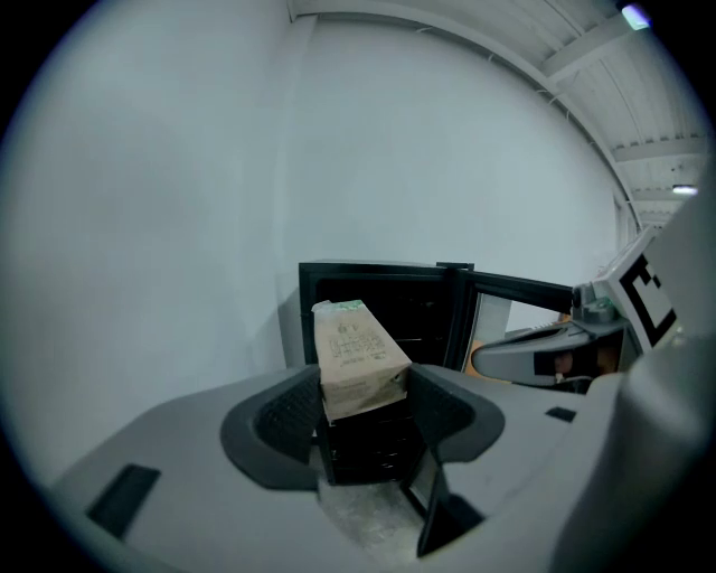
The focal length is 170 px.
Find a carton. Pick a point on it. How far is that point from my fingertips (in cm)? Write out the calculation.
Where the fingertips would meet: pixel (372, 361), depth ≈ 11.0 cm
Carton: pixel (356, 356), depth ≈ 9.8 cm
Ahead = object depth - fingertip depth = 9.8 - 11.0 = -1.2 cm
Right of the fingertips ≈ -1.1 cm
Down from the fingertips ≈ -0.9 cm
Total distance = sqrt(ahead^2 + right^2 + down^2) = sqrt((-1.2)^2 + (-1.1)^2 + (-0.9)^2) = 1.9 cm
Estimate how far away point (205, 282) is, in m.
0.408
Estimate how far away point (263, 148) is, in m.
0.514
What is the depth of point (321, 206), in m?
0.635
